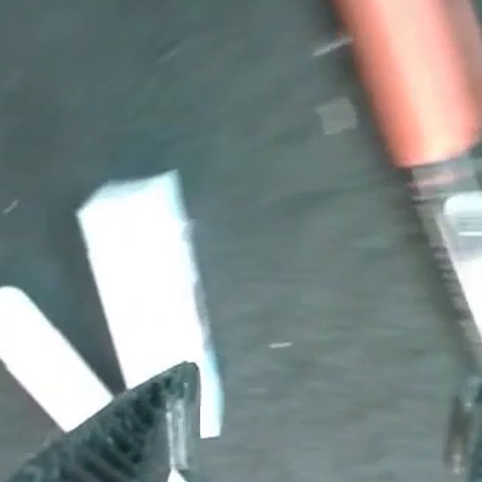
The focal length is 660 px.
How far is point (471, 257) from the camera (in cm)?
15.3
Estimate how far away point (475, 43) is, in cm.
13.4
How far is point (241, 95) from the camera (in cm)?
14.0
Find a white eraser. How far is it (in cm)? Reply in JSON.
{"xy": [135, 222], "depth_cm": 14.6}
